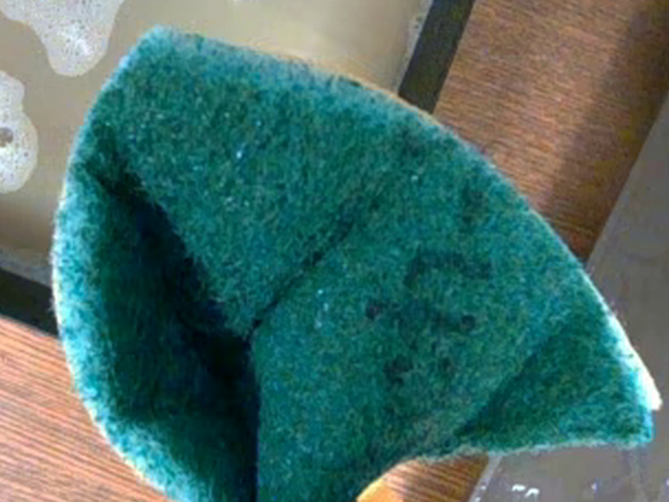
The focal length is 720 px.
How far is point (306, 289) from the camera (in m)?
0.081
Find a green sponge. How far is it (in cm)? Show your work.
Position in the image: (333, 315)
Edges: (139, 469), (481, 162)
Size in pixels = sqrt((481 - 139)^2 + (469 - 162)^2) = 460 px
Actual size ≈ 4.9 cm
Distance from the camera = focal length * actual size / size in pixels = 720 * 4.9 / 460 = 7.7 cm
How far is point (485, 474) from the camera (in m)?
0.237
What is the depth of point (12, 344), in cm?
23.2
